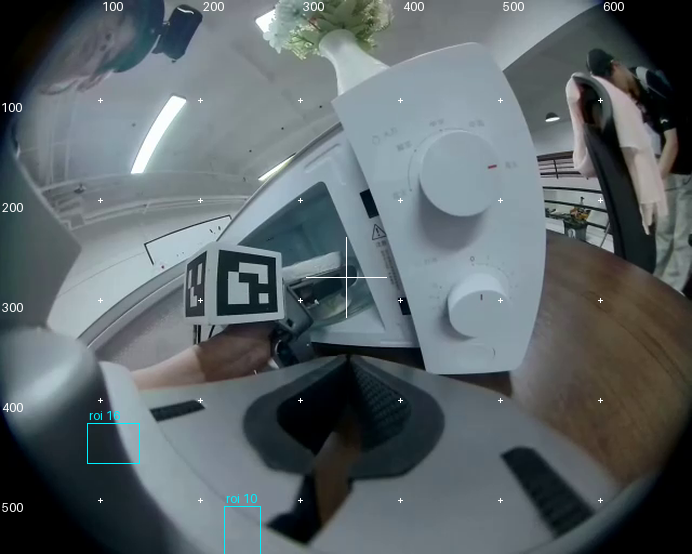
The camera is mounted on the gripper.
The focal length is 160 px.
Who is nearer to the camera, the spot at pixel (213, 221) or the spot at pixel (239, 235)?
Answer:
the spot at pixel (239, 235)
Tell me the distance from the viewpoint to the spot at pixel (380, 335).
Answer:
about 20.0cm
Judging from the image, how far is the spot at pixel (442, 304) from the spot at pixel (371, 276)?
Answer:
about 7.3cm
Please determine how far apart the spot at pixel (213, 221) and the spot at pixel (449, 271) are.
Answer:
about 260.5cm
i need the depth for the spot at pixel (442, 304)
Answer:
about 10.5cm
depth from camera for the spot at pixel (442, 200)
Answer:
about 6.4cm
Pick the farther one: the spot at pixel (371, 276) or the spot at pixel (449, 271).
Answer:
the spot at pixel (371, 276)
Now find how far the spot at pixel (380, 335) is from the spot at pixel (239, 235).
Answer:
about 25.2cm
